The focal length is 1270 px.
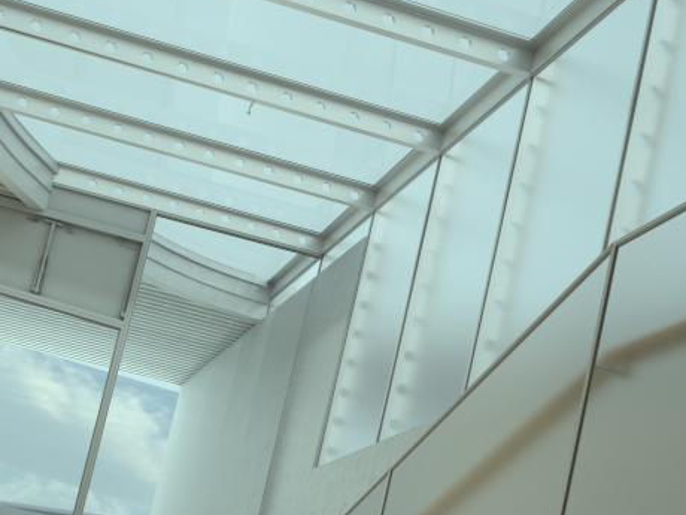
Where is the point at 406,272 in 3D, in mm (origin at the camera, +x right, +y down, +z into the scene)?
(548, 155, 11377)

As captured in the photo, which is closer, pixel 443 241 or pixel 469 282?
pixel 469 282

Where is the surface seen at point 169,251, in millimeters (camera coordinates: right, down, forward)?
(-1894, -47, 14076)

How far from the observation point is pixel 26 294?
13399mm

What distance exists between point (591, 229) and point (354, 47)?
314 cm

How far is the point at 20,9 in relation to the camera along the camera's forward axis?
1064cm

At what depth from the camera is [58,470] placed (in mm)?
13017

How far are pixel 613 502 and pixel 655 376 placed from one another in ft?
1.12

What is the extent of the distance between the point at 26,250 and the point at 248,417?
2950mm

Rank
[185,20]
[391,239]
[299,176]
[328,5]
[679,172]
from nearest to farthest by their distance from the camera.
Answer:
[679,172]
[328,5]
[185,20]
[391,239]
[299,176]

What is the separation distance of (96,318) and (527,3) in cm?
610

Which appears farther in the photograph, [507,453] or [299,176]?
[299,176]

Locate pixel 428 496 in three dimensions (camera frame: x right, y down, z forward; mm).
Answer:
(320, 870, 4627)

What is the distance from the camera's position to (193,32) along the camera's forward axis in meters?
10.6

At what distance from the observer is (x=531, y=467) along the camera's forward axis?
389 cm

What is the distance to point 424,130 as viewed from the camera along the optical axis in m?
11.5

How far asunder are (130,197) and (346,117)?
12.0ft

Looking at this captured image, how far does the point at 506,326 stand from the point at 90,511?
19.8 feet

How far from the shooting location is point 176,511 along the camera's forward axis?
1329 cm

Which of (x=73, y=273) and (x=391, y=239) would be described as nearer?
(x=391, y=239)

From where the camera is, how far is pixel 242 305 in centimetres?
1418

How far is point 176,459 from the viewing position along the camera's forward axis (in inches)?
530

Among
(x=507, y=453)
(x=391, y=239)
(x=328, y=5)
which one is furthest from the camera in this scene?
(x=391, y=239)
